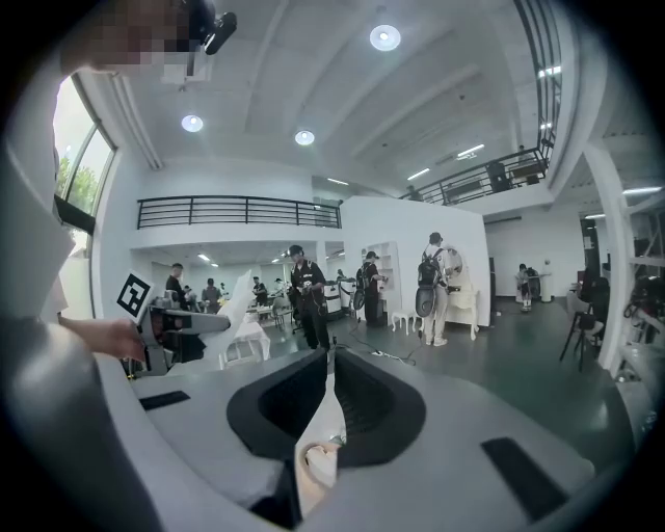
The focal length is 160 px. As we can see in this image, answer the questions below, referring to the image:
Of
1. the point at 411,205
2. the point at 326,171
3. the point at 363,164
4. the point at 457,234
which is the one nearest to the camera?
the point at 457,234

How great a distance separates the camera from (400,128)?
12.864 feet

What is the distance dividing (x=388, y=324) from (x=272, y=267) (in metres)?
5.28

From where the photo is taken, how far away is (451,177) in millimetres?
3472

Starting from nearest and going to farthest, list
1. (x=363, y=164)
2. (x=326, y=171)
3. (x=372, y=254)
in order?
(x=372, y=254)
(x=326, y=171)
(x=363, y=164)

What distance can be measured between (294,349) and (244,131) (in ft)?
19.96

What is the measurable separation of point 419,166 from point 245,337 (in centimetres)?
825.6

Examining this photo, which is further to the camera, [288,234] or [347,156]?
[347,156]

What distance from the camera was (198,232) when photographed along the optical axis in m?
3.00

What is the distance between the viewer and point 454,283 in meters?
2.52

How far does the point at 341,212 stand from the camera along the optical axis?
4847mm

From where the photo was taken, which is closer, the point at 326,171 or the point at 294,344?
the point at 294,344

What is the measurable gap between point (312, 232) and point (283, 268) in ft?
9.95

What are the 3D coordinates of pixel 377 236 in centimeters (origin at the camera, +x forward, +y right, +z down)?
(384.0, 111.8, -78.7)

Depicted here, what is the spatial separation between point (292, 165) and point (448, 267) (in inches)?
201.95

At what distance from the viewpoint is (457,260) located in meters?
2.44

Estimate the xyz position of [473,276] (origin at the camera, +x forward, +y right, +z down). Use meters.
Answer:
(2.247, 2.490, 0.167)

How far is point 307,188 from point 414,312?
4.61 m

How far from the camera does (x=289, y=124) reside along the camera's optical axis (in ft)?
11.90

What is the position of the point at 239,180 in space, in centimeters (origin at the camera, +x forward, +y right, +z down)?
(367.7, -262.5, -244.5)

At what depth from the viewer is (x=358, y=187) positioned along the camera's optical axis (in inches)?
244.73

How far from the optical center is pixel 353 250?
4.51 m

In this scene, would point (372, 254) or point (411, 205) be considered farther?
point (372, 254)
